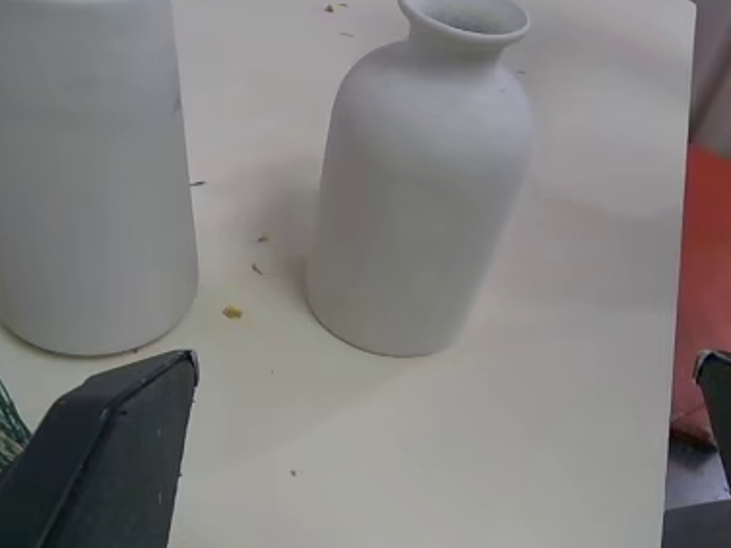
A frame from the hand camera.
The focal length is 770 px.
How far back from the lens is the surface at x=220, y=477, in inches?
Roughly 10.3 inches.
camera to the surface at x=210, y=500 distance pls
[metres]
Roughly 0.254 metres.
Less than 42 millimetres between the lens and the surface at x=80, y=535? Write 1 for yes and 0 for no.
0
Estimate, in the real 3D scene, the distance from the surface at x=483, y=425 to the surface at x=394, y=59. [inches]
Roughly 5.6 inches.
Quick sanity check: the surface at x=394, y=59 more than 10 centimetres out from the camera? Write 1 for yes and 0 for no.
1
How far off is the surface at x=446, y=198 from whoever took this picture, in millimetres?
Roughly 271 millimetres.
